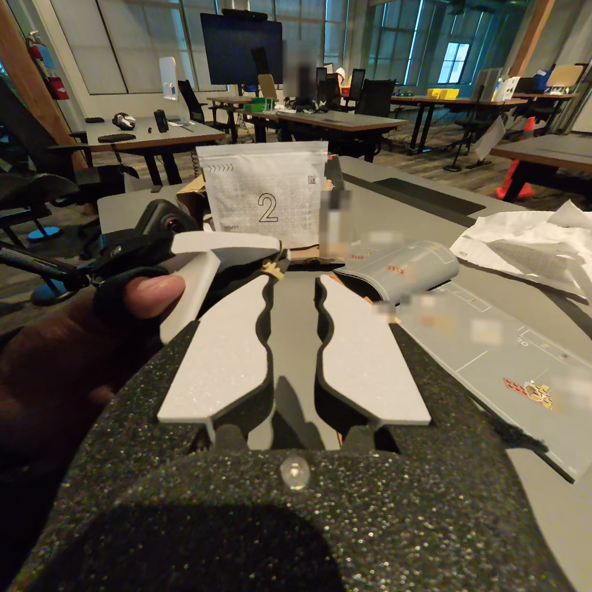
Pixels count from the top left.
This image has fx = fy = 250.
Say the depth of pixel (86,52). Round it.
Approx. 4.7 meters
Between pixel (231,164) and pixel (508,204), what's the distance? Round it.
Approx. 0.6 meters
Depth of pixel (450,150) from the viewer? Round it.
Approx. 4.6 meters
Distance of pixel (231,164) from camera < 0.1 meters?
No
please estimate depth for pixel (15,190)
Round it.
Approx. 0.3 meters
